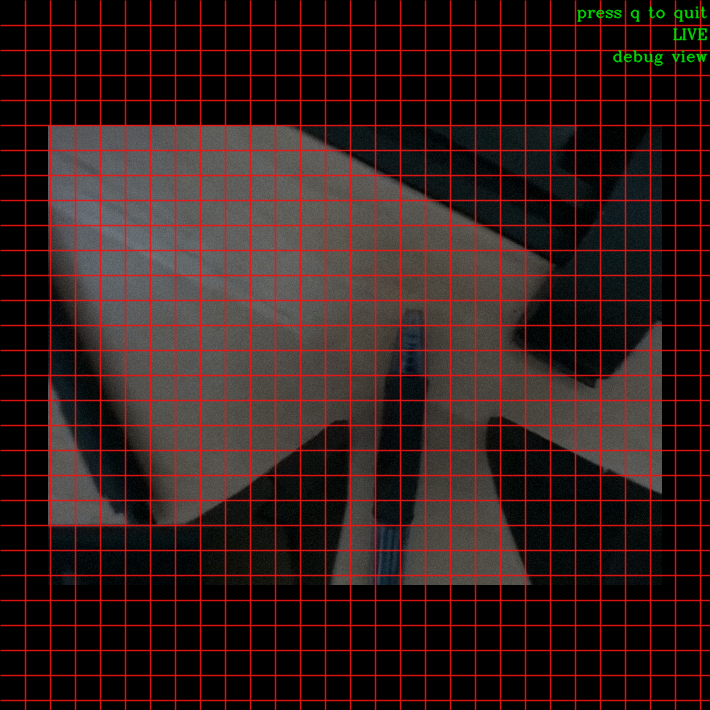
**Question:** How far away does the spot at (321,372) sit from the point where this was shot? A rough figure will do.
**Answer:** 10 centimetres.

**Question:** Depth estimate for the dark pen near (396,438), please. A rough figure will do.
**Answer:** 10 centimetres.

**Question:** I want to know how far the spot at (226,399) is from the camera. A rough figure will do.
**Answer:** 11 centimetres.

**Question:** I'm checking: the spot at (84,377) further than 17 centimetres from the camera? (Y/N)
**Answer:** N.

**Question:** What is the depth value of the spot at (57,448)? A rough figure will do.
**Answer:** 12 centimetres.

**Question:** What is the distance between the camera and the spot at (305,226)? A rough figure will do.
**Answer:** 10 centimetres.

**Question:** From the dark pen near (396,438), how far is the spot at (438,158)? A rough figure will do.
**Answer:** 7 centimetres.

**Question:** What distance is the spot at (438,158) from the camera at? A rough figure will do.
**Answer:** 9 centimetres.

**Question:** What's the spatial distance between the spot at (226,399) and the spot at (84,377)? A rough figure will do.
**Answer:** 4 centimetres.

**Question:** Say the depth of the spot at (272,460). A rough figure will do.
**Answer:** 11 centimetres.

